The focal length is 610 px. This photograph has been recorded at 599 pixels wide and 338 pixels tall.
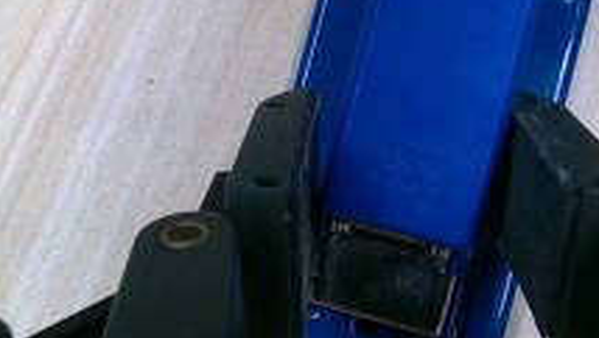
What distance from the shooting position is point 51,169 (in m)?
0.133

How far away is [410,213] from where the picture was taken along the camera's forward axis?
0.085m

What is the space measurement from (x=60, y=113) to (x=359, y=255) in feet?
0.258

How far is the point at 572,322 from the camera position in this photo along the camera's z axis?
74 millimetres

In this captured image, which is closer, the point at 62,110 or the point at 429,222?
the point at 429,222

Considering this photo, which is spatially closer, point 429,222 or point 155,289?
point 155,289

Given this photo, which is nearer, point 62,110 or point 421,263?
point 421,263

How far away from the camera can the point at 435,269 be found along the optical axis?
9.0 centimetres

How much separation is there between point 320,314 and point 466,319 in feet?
0.080

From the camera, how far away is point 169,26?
13.9 cm

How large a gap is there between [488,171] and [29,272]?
0.094 meters

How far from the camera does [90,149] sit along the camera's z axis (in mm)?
133

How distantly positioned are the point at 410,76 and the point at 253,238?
3.0 centimetres

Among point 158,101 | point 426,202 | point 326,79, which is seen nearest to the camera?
point 426,202

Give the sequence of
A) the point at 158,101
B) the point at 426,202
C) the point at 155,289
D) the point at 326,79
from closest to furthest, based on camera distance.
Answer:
1. the point at 155,289
2. the point at 426,202
3. the point at 326,79
4. the point at 158,101

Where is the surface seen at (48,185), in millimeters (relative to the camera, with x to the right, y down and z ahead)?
(-51, 3, 132)

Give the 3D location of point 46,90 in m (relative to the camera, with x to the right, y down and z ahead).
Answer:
(-0.055, -0.017, 0.138)

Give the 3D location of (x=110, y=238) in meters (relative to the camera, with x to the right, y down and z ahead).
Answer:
(-0.038, 0.014, 0.128)

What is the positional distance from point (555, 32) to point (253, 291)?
74mm

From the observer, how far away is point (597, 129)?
123 mm

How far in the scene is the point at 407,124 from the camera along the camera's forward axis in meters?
0.084

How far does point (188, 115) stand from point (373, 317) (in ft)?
0.204

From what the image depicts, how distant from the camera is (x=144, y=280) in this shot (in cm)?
6.5
